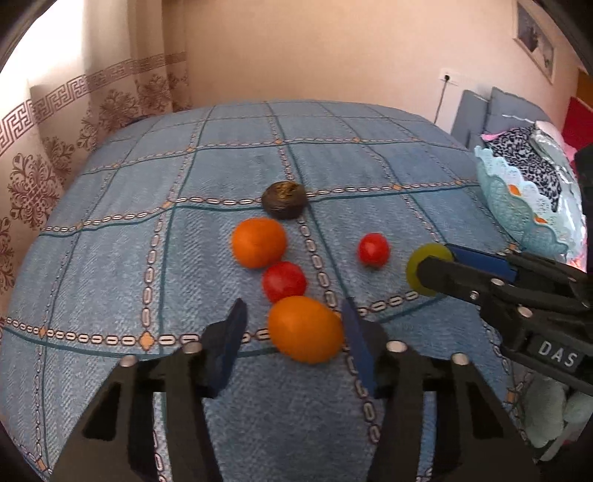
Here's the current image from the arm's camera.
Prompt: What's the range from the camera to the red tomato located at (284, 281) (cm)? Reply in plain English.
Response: The red tomato located at (284, 281) has a depth from the camera of 13.6 centimeters.

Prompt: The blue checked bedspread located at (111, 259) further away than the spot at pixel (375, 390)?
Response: Yes.

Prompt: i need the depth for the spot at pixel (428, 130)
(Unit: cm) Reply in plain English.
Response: The spot at pixel (428, 130) appears at a camera distance of 40.2 centimeters.

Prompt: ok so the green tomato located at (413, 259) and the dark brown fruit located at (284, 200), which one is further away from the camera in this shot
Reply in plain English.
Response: When the green tomato located at (413, 259) and the dark brown fruit located at (284, 200) are compared by camera distance, the farther is the dark brown fruit.

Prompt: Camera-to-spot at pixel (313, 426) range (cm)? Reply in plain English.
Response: The camera is separated from the spot at pixel (313, 426) by 9.6 centimeters.

